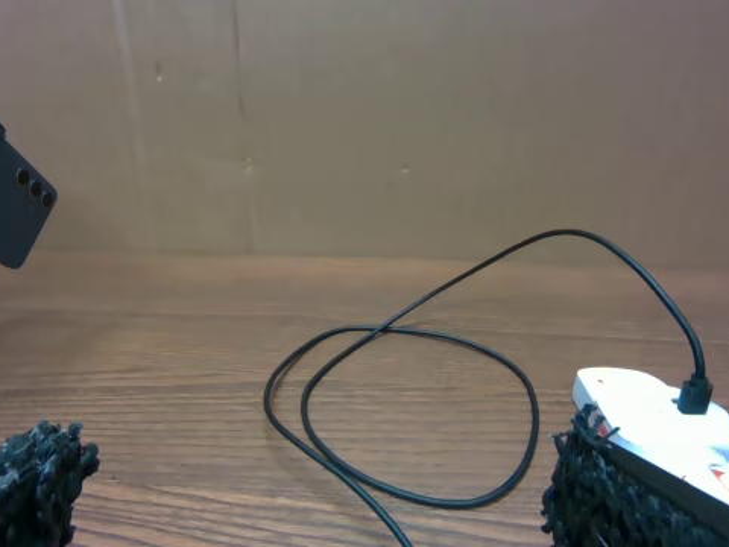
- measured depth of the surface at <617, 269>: 61.8 centimeters
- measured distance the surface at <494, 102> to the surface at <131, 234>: 48.8 centimeters
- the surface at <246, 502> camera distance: 30.0 centimeters
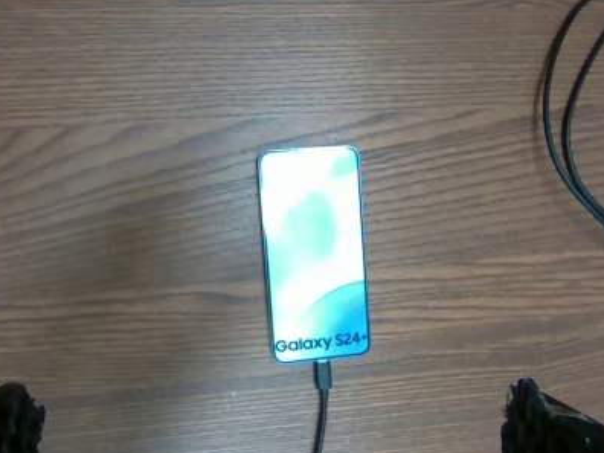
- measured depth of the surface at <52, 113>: 34.0 centimeters
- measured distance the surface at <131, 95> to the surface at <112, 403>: 22.4 centimeters
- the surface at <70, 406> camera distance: 34.7 centimeters
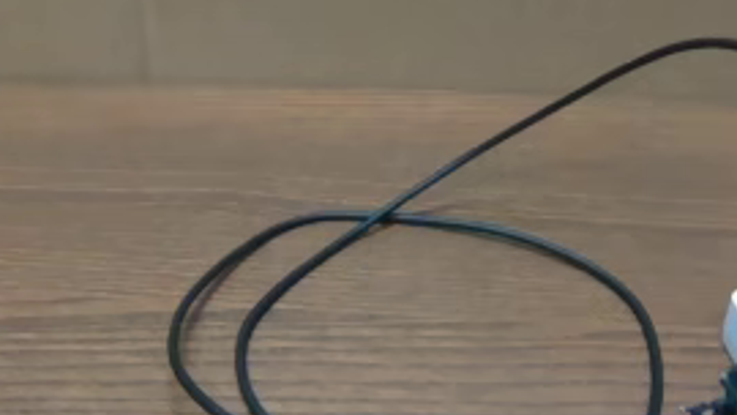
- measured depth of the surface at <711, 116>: 61.0 centimeters
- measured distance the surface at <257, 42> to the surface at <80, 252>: 23.4 centimeters
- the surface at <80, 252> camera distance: 45.0 centimeters
